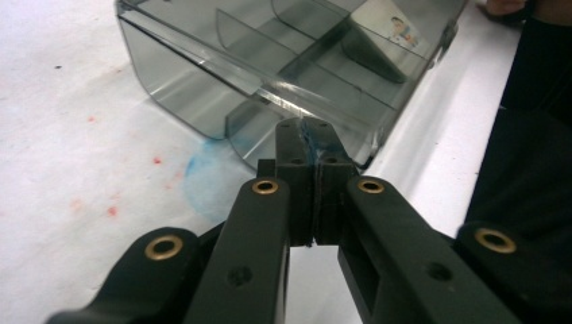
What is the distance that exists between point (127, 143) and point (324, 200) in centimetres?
10.6

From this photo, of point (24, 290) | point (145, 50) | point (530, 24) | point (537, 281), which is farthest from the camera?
point (530, 24)

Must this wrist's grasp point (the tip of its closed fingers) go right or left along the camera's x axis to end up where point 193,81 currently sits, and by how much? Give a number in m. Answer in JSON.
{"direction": "left", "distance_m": 0.044}

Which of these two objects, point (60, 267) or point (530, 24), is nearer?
point (60, 267)

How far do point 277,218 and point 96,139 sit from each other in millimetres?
117

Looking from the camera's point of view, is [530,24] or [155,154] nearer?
[155,154]

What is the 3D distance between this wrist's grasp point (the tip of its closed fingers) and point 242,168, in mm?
47

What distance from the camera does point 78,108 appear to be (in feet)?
0.485

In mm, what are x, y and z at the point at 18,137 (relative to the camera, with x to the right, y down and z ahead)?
(-123, -12, 133)

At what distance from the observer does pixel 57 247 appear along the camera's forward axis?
0.111 metres

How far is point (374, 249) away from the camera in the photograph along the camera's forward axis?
2.46 inches

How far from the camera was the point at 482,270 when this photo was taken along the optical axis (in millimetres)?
56

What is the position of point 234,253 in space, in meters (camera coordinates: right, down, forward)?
(-0.010, 0.018, 0.057)

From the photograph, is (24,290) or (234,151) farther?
(234,151)

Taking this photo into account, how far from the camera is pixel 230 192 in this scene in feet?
0.450

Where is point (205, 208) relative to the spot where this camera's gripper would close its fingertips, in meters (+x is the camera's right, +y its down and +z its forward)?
(-0.041, 0.025, 0.023)

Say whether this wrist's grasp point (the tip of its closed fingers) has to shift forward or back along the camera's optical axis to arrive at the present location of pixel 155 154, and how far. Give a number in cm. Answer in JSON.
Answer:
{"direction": "forward", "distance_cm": 3.3}

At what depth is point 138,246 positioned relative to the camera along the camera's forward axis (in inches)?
2.40

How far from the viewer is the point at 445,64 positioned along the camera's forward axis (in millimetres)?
236

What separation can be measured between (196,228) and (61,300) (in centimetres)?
5.1

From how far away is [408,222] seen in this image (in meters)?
0.065

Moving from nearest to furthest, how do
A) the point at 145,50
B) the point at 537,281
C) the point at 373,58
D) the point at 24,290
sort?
the point at 537,281
the point at 24,290
the point at 145,50
the point at 373,58

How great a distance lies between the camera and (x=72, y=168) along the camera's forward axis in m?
0.130

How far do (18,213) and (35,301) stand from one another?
3.7 cm

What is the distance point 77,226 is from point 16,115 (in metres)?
0.070

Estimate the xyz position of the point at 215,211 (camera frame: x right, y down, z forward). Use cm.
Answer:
(-3.2, 2.2, 13.1)

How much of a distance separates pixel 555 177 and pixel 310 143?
257mm
